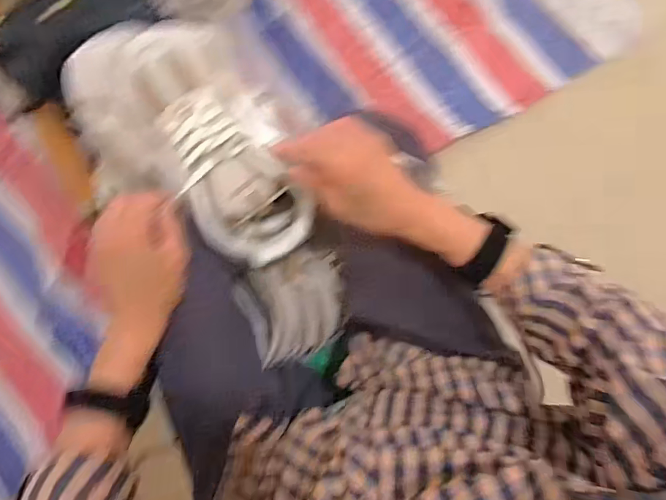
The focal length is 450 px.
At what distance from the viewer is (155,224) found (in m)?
0.40

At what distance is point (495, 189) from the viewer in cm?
108.7

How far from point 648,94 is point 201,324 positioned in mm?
969

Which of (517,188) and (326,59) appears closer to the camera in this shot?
(326,59)

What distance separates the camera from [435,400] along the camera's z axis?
40.7cm

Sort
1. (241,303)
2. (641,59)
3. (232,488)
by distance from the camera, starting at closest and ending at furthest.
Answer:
(232,488), (241,303), (641,59)

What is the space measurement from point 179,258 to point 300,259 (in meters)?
0.13

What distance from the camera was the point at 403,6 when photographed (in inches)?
36.34

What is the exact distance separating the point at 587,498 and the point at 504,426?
16.4 centimetres

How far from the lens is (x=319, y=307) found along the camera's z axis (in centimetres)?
50.0

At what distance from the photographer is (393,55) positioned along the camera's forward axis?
0.91m

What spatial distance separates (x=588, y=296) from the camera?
340 millimetres

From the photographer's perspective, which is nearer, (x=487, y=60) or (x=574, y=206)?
(x=487, y=60)

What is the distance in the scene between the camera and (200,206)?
1.395 ft

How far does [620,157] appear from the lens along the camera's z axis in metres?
0.95

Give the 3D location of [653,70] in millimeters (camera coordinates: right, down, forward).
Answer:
(646, -363, 858)

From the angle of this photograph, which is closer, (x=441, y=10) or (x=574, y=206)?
(x=441, y=10)

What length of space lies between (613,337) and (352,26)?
2.662 feet

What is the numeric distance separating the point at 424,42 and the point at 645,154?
0.53 metres

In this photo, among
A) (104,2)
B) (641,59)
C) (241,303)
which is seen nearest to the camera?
(241,303)

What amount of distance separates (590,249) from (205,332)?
3.036ft

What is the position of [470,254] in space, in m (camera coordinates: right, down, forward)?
(0.116, 0.003, 0.376)

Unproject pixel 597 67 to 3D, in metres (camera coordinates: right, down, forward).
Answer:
(0.564, -0.390, 0.910)
